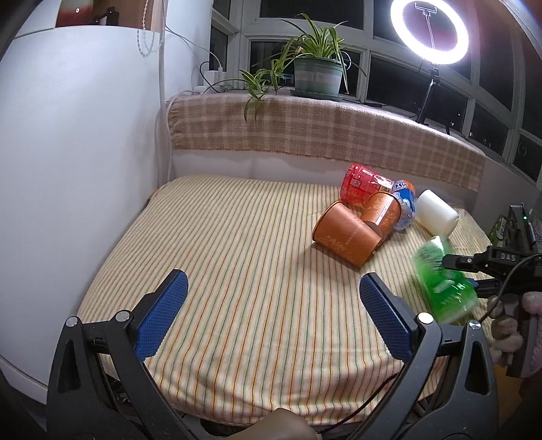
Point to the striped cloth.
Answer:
(236,257)

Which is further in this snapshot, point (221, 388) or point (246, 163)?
point (246, 163)

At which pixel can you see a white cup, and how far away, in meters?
(435, 213), 0.317 meters

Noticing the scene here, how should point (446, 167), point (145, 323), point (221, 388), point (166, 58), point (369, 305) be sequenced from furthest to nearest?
point (446, 167)
point (166, 58)
point (221, 388)
point (369, 305)
point (145, 323)

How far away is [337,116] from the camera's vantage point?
1.333 ft

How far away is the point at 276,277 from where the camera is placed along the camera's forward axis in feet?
0.858

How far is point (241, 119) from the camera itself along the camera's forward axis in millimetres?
432

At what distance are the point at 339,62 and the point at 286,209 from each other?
40.5cm

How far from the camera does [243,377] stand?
154 millimetres

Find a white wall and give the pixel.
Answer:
[77, 141]

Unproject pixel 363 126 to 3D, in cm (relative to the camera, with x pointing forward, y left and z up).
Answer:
(40.6, -20.8, 19.8)

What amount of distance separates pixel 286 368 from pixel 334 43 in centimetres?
60.0

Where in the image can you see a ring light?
[428,32]

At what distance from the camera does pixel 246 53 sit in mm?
892

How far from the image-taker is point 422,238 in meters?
0.335

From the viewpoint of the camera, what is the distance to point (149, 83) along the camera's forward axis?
349 mm

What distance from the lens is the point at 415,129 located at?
38.4 cm

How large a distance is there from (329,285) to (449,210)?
0.298 metres

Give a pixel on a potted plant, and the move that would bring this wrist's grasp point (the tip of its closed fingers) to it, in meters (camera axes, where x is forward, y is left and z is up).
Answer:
[316,75], offset (0.306, -0.114, 0.386)

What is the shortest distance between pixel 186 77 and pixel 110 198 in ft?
1.353

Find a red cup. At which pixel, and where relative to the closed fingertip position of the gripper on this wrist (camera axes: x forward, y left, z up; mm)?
[362, 182], offset (231, -171, 94)

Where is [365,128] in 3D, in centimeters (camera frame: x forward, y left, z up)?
(40.8, -21.1, 19.4)

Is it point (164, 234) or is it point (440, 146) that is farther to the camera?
point (440, 146)
